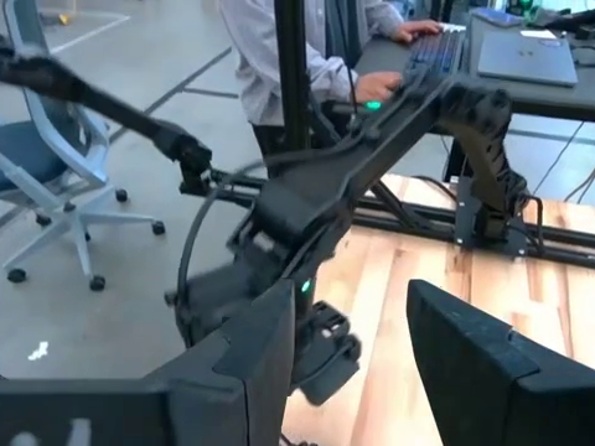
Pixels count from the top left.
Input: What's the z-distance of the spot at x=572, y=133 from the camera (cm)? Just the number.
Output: 256.9
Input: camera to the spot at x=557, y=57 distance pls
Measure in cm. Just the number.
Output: 97.8
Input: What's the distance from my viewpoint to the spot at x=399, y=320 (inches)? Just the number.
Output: 24.8
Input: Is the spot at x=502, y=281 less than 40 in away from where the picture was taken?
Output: yes
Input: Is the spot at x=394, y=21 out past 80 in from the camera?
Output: no
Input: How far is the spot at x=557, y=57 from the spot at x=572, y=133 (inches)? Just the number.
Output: 78.0
